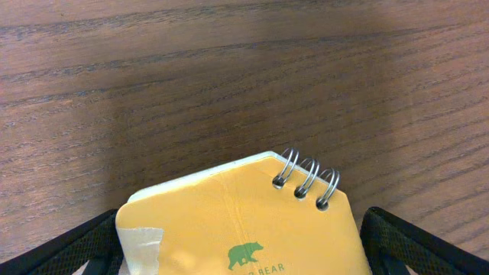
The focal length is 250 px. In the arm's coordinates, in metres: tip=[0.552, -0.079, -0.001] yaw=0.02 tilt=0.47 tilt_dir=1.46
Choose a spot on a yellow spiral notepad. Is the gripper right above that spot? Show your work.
Yellow spiral notepad: at (212, 222)
Going straight down, the gripper lands at: (241, 227)
Gap right in the image ≈ -0.011 m
Gap up in the image ≈ 0.007 m
Image right, in the arm's axes = (cos(yaw), sin(yaw)) = (cos(0.02), sin(0.02)) = (1.000, 0.020)
Image up, in the arm's axes = (-sin(yaw), cos(yaw)) = (-0.020, 1.000)
Move = gap right × image right + gap up × image up = -0.011 × (1.000, 0.020) + 0.007 × (-0.020, 1.000) = (-0.011, 0.007) m
New position = tip + move = (0.552, -0.079) + (-0.011, 0.007) = (0.541, -0.072) m
Length of the move = √((-0.011)² + 0.007²) = 0.013 m
Lined up (within 0.02 m)? 0.013 < 0.02, so yes
